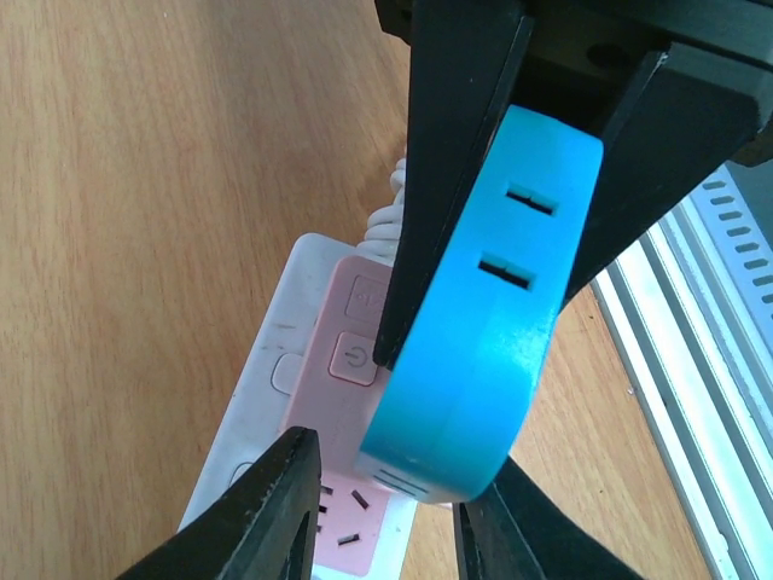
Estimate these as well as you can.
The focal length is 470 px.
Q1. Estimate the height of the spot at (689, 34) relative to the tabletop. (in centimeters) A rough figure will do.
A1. 17 cm.

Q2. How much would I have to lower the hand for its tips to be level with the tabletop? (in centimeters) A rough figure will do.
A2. 12 cm.

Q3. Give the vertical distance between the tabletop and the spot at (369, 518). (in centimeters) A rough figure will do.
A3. 3 cm.

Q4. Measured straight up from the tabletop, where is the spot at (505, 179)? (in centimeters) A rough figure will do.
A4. 16 cm.

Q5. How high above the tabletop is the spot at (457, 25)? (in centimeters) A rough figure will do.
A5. 16 cm.

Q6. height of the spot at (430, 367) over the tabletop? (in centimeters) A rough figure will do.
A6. 16 cm.

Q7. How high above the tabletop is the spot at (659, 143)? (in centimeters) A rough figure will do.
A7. 16 cm.

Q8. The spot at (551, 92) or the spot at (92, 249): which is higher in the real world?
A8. The spot at (551, 92).

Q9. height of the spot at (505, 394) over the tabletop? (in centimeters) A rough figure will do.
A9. 16 cm.

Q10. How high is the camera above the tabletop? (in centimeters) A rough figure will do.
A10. 21 cm.

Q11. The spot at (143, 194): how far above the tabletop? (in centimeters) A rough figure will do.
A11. 0 cm.

